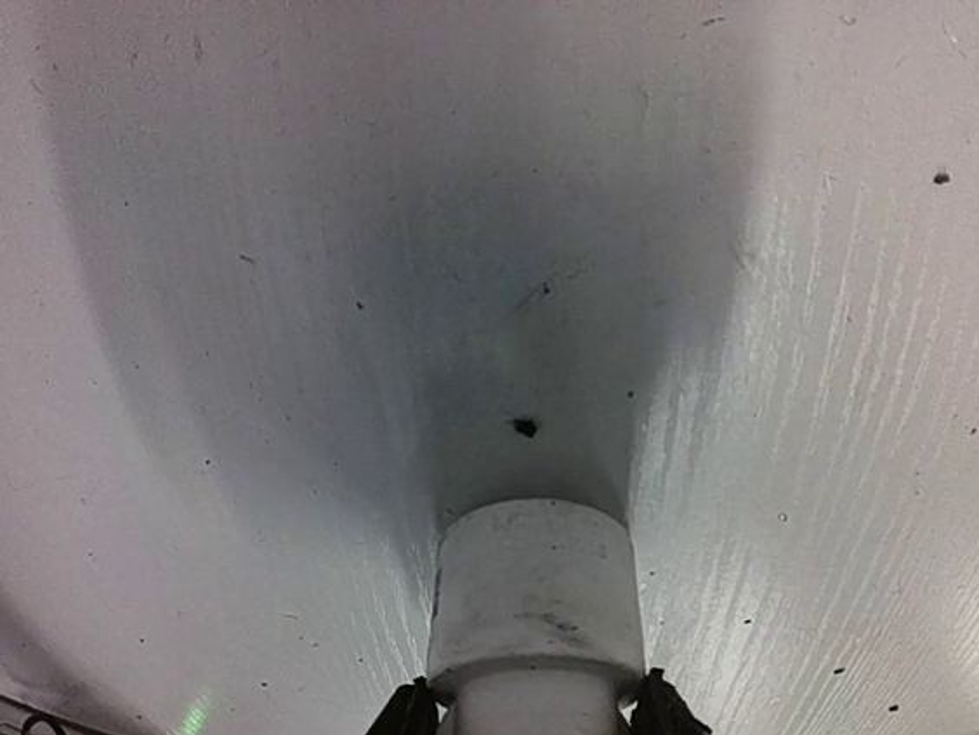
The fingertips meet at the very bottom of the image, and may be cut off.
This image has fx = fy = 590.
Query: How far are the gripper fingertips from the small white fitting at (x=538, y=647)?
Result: The straight-line distance between the gripper tips and the small white fitting at (x=538, y=647) is 2.7 centimetres.
